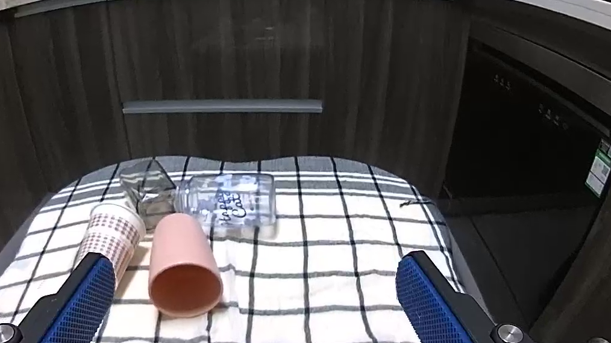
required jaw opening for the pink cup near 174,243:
6 cm
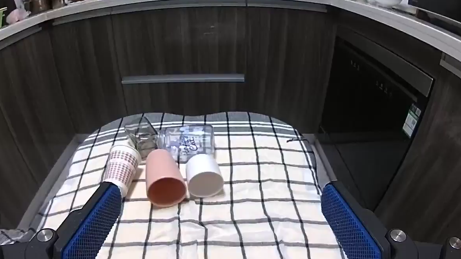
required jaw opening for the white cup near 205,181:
6 cm
